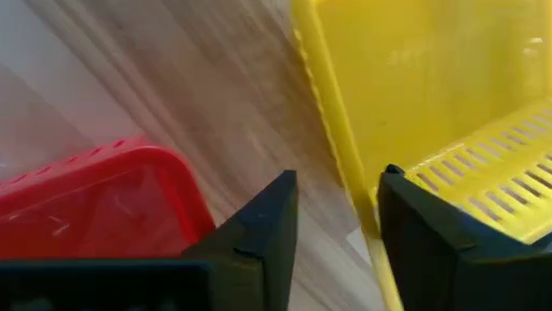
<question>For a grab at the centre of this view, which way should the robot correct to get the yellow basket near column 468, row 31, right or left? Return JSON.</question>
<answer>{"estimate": "right"}</answer>
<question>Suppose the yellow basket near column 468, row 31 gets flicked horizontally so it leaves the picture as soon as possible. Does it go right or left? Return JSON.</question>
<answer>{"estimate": "right"}</answer>
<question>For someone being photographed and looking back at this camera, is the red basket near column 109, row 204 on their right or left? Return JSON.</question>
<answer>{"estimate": "right"}</answer>
